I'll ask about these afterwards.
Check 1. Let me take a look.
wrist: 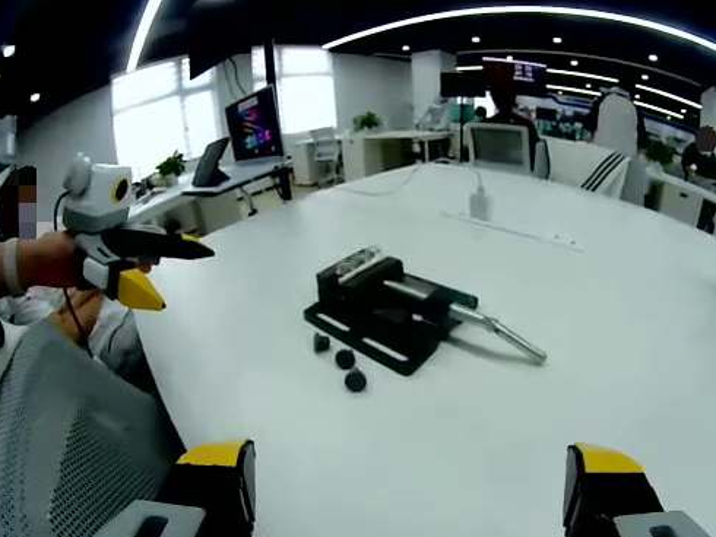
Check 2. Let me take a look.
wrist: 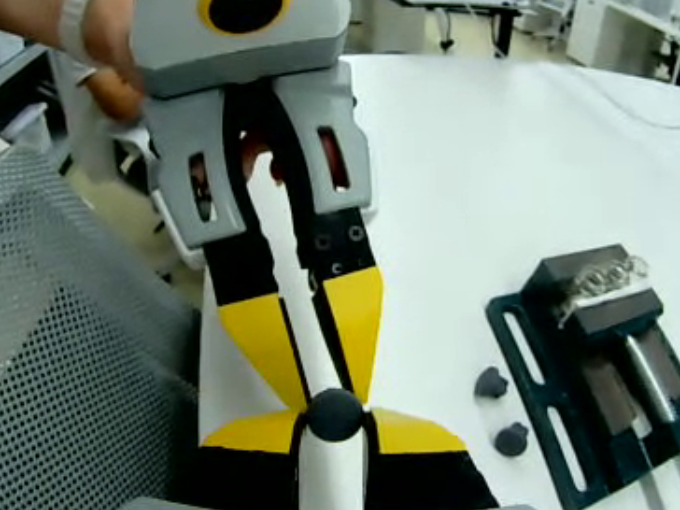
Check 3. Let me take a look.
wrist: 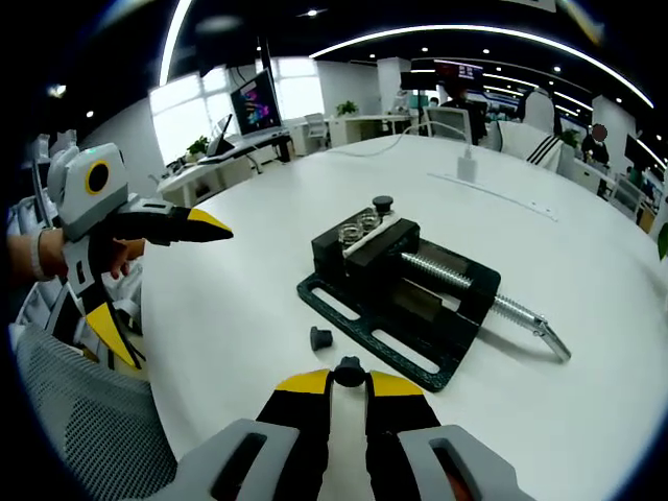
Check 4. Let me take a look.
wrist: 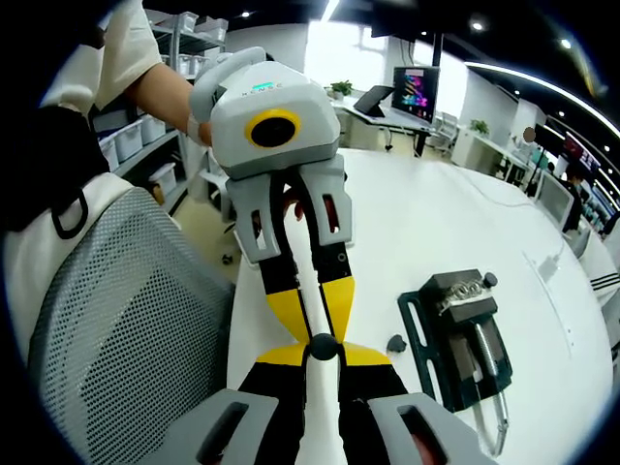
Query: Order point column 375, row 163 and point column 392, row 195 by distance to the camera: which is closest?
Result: Point column 392, row 195.
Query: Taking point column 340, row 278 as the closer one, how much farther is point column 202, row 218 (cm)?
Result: 138.6cm.
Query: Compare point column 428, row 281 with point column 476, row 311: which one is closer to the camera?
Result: Point column 476, row 311.
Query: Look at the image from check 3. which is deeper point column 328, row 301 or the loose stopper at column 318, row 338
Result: Point column 328, row 301.
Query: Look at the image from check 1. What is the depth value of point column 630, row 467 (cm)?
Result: 5.2cm.
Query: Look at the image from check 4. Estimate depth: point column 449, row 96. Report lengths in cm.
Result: 285.3cm.
